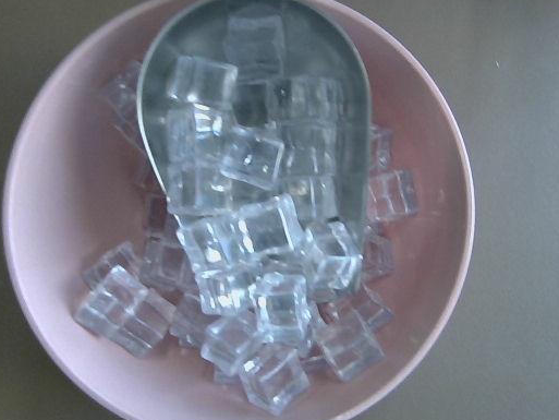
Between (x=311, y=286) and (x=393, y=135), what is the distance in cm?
9.4

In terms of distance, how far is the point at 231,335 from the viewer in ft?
0.755

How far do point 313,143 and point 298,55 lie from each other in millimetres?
39

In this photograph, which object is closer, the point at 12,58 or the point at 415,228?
the point at 415,228

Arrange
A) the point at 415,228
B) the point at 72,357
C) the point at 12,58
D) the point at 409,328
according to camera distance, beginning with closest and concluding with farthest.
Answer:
the point at 72,357 < the point at 409,328 < the point at 415,228 < the point at 12,58

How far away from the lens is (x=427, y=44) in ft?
1.068

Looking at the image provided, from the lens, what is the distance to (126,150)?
0.279m

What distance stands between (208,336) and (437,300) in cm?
10.6

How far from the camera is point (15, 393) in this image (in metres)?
0.300

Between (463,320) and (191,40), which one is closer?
(191,40)

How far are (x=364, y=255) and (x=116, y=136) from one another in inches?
5.78

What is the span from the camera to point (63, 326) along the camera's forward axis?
0.222 m

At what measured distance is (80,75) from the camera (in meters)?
0.224

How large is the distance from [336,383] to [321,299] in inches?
1.63

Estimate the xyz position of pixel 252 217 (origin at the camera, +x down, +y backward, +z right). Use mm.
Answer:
(3, -219, -12)

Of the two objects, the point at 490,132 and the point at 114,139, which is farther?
the point at 490,132

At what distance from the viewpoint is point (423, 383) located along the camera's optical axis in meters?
0.315

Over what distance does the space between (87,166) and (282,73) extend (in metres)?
0.111

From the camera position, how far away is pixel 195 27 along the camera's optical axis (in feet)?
0.700

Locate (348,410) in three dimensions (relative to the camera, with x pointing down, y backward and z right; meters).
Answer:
(0.086, -0.215, 0.030)

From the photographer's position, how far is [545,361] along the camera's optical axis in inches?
12.59

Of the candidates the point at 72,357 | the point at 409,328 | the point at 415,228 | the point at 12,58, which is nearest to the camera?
the point at 72,357

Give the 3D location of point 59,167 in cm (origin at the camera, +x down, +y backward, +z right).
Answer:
(-2.0, -23.8, -10.3)
